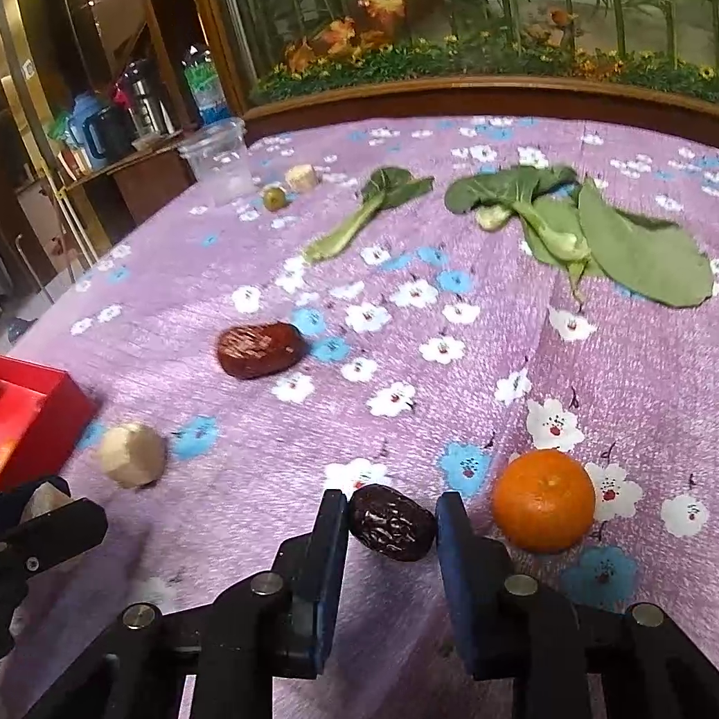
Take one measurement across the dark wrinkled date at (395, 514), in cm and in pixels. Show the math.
True size ~ 1.9 cm
Opposite edges: (375, 551), (406, 495)
Size in the image = sqrt((406 - 375)**2 + (551 - 495)**2) = 64 px
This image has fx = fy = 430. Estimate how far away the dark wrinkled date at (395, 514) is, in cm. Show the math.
Depth = focal length * true size / size in the image = 430 * 1.9 / 64 = 12.8 cm
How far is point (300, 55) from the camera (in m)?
1.007
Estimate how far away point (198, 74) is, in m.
1.013
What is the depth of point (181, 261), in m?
0.331
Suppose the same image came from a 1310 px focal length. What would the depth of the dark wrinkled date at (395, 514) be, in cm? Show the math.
Depth = focal length * true size / size in the image = 1310 * 1.9 / 64 = 38.9 cm
